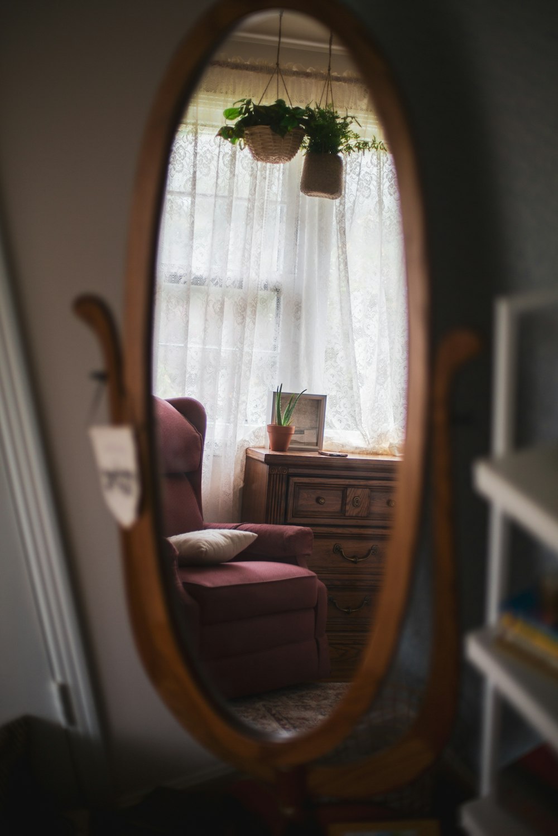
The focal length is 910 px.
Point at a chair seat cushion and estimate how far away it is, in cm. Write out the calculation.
Position in the image: (249, 588)
Edges: (185, 588), (317, 588)
Span in pixels = 317 − 185 = 132 px
Actual span ≈ 51.3 cm
Distance from the camera = focal length × actual span ÷ span in pixels = 910 × 51.3 ÷ 132 = 353.7 cm
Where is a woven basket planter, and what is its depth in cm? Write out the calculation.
Position in the image: (273, 144)
Edges: (244, 141), (299, 145)
Span in pixels = √((299 − 244)² + (145 − 141)²) = 55 px
Actual span ≈ 24.1 cm
Distance from the camera = focal length × actual span ÷ span in pixels = 910 × 24.1 ÷ 55 = 398.7 cm
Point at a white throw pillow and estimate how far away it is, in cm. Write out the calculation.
Position in the image: (210, 545)
Edges: (177, 550), (255, 538)
Span in pixels = √((255 − 177)² + (550 − 538)²) = 79 px
Actual span ≈ 31.2 cm
Distance from the camera = focal length × actual span ÷ span in pixels = 910 × 31.2 ÷ 79 = 359.4 cm
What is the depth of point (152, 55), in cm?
244.2
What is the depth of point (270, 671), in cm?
356.0
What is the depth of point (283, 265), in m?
4.855
